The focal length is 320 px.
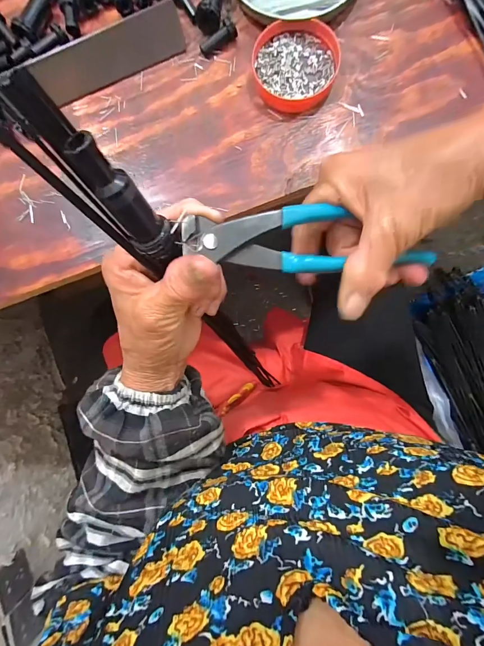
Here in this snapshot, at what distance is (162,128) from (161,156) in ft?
0.10

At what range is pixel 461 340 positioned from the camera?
2.832ft

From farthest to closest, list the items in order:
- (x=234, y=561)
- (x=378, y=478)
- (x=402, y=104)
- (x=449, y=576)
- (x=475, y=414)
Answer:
1. (x=475, y=414)
2. (x=402, y=104)
3. (x=378, y=478)
4. (x=234, y=561)
5. (x=449, y=576)

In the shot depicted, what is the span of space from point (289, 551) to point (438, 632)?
68mm

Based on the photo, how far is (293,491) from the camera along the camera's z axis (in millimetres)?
202

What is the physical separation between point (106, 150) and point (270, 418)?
0.32 metres

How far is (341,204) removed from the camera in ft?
0.64

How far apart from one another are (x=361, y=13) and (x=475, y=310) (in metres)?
0.78

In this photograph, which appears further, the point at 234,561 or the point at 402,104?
the point at 402,104

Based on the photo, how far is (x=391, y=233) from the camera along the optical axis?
17.8 centimetres

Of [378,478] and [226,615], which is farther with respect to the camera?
[378,478]

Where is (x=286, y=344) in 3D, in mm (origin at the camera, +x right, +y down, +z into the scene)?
(79, 39, 572)

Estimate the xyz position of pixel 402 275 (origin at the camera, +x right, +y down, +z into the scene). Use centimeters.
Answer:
(10.6, -3.1, 21.2)

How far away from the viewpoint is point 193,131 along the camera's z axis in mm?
317

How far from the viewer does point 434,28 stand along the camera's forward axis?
0.31 meters

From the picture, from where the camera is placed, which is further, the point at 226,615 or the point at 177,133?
the point at 177,133

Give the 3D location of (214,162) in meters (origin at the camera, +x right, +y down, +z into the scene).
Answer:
(-0.027, -0.156, 0.313)

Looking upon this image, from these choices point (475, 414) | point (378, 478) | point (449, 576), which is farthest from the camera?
point (475, 414)

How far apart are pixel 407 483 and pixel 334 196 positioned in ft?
0.58

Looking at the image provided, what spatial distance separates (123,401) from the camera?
0.24m

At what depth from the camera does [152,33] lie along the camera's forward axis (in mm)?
312

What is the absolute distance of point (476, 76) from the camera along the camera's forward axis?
301 mm

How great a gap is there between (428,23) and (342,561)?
1.480 feet
